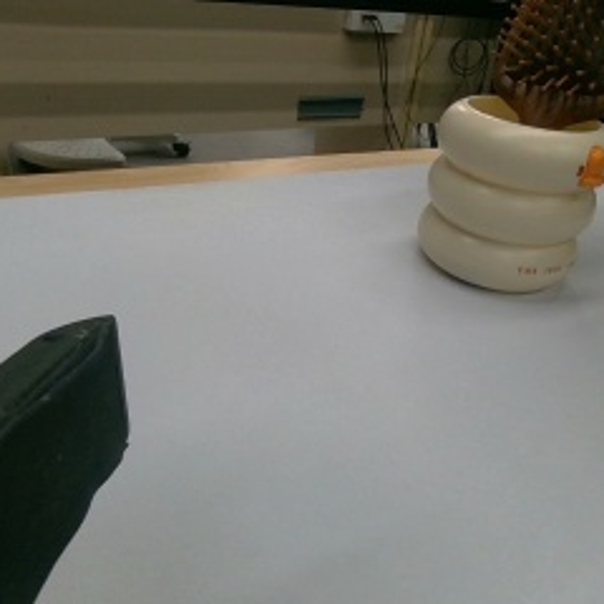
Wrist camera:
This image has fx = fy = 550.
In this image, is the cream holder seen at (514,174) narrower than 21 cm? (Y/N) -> Y
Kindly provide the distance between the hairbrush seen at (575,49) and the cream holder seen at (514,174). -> Roughly 8.3 cm.
